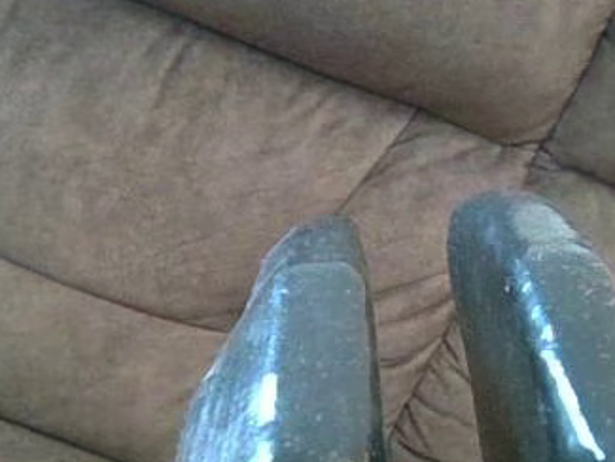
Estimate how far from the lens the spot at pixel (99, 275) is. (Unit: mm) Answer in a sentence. Seen from the camera, the spot at pixel (99, 275) lies at a depth of 509 mm.
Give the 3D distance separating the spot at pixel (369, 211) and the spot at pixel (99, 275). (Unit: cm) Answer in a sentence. The spot at pixel (369, 211) and the spot at pixel (99, 275) are 18.7 cm apart.
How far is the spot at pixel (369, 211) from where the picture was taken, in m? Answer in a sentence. Measured from the camera, the spot at pixel (369, 211) is 0.514 m away.
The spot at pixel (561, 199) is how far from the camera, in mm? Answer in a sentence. From the viewpoint of this photo, the spot at pixel (561, 199) is 527 mm away.
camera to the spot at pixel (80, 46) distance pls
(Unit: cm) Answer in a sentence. In camera coordinates, the spot at pixel (80, 46) has a depth of 48.2 cm.
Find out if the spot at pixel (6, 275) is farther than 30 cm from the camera Yep
